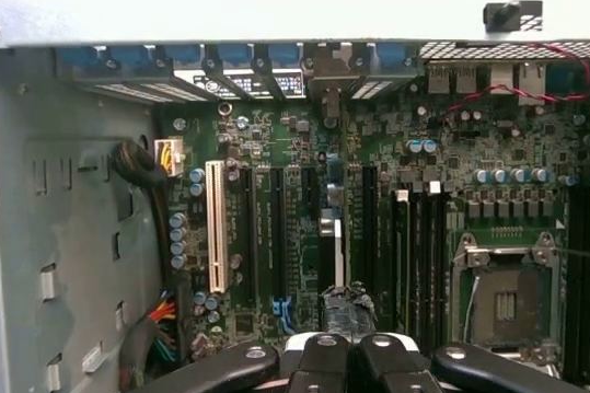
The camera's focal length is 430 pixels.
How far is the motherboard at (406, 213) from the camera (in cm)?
29.5
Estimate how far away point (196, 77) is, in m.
0.19
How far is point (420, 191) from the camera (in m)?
0.28
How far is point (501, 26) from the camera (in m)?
0.14
